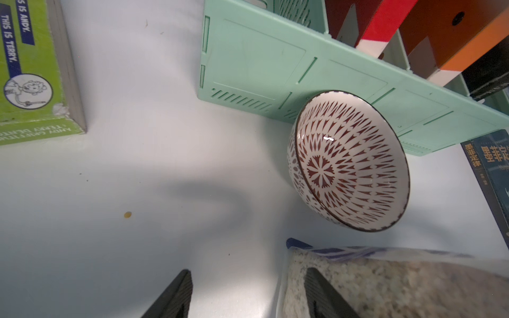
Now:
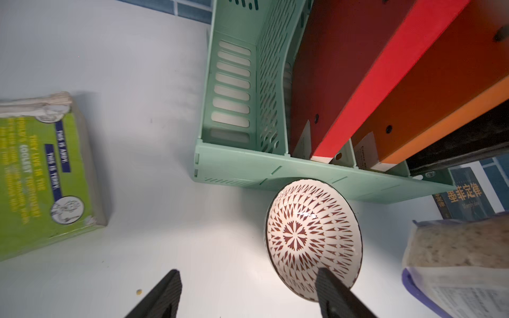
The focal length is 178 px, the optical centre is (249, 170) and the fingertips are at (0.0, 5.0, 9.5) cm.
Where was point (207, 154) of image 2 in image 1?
[220, 24]
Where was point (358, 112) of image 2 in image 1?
out of view
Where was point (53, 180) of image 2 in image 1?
[8, 49]
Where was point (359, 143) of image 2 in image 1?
[410, 53]
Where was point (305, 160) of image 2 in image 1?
[349, 47]
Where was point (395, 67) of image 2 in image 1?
out of view
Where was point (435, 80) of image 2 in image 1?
out of view
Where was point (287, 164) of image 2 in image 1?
[325, 53]
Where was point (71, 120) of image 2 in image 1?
out of view
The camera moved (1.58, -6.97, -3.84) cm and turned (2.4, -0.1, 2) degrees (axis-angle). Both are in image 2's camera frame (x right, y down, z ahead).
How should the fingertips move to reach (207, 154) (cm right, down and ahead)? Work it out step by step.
In image 1: (220, 24)
Lens distortion: small
Corrected for the turn = (220, 24) rotated by (-2.4, 0.1, -2) degrees = (216, 37)
Disparity in y = 37 - 154 = -117 px
Pixels from centre = 37 - 170 = -133 px
Depth = (focal length * move down - pixels from centre * move ahead) / disparity = (178 * (-6.97) - (-133) * (-3.84)) / (-117) = (-1240.66 - 510.72) / (-117) = -1751.38 / (-117) = 15.0 cm
Right of the camera ≈ -3.5 cm
Down from the camera ≈ -1.2 cm
From the fingertips = (right, down, depth) - fingertips = (-3.5, -1.2, 15.0) - (0.0, 5.0, 9.5) = (-3.5, -6.2, 5.5) cm
Between the fingers? no
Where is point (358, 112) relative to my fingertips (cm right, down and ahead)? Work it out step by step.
In image 1: out of view, so can't triangulate
Depth by eye ≈ 11.5 cm
Right of the camera ≈ 7.1 cm
Down from the camera ≈ -3.5 cm
From the fingertips = (right, down, depth) - fingertips = (7.1, -3.5, 11.5) - (0.0, 5.0, 9.5) = (7.1, -8.5, 2.0) cm
Between the fingers? no
